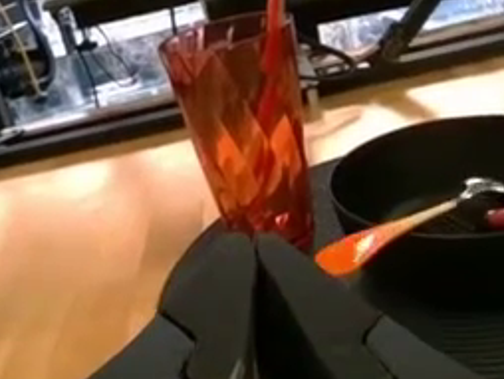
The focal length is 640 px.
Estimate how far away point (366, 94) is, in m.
0.768
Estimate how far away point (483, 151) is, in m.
0.472
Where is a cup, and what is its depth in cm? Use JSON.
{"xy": [237, 94], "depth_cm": 41.9}
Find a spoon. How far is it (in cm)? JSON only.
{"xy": [342, 258], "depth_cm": 32.0}
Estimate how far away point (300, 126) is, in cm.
44.9
